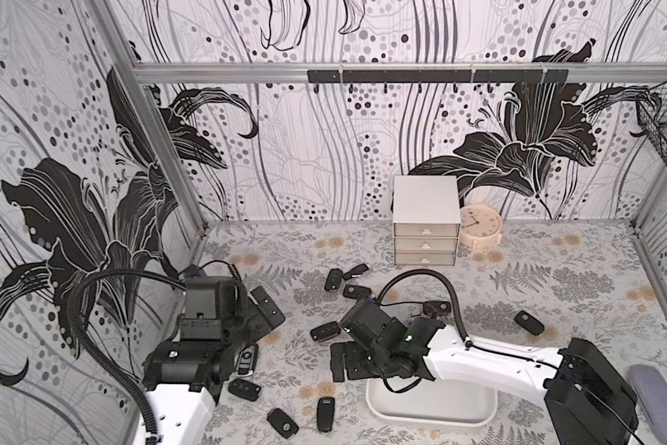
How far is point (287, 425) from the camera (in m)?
0.878
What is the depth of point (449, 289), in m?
0.716
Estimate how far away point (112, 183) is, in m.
0.896
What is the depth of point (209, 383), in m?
0.511
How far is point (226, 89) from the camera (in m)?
0.978
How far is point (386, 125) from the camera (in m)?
1.057
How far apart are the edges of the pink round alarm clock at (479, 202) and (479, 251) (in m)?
0.139
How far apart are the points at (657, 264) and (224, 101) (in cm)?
112.1
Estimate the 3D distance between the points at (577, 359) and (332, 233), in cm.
81.3
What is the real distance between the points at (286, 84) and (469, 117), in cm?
40.6
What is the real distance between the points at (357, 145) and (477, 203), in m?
0.356
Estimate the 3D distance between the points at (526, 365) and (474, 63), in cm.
65.8
